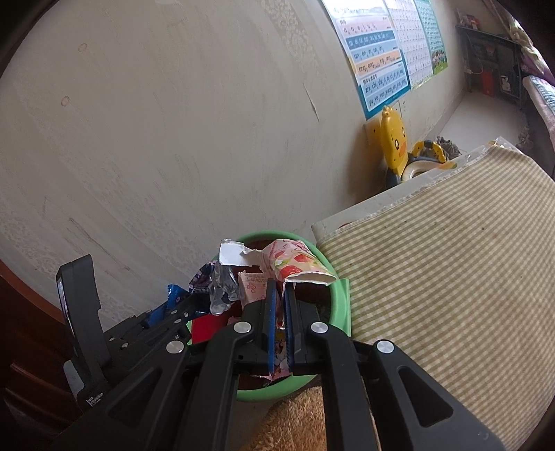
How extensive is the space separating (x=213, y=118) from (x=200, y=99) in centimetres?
4.9

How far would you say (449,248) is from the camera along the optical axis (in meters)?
0.213

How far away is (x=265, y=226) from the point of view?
1.848 feet

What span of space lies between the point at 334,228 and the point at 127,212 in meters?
0.391

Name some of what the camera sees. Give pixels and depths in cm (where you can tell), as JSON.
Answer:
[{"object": "green-striped cloth", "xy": [451, 260], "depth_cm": 20.4}, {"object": "yellow duck-shaped child seat", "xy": [395, 139], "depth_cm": 56.6}, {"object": "torn pink carton", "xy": [295, 264], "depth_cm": 13.2}, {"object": "bin", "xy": [342, 305], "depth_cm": 22.2}, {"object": "wall chart", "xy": [378, 59]}]

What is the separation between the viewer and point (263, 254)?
0.548 ft

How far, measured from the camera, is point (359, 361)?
0.065m

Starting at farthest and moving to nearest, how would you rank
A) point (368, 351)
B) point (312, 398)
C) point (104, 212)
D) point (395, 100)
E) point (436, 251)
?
point (395, 100), point (104, 212), point (436, 251), point (312, 398), point (368, 351)

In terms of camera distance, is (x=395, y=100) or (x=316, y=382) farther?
(x=395, y=100)

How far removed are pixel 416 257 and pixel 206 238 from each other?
0.429m

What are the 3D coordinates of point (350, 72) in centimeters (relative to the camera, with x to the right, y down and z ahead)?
(20.8, -46.4, 45.9)

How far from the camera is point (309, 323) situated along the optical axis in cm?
8.4

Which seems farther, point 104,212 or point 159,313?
point 104,212

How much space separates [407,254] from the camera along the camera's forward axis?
240 mm

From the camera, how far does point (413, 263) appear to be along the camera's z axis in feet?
0.752

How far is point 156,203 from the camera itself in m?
0.378

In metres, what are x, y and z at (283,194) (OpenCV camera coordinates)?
(0.015, -0.102, 0.547)

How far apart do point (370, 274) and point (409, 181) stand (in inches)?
7.38
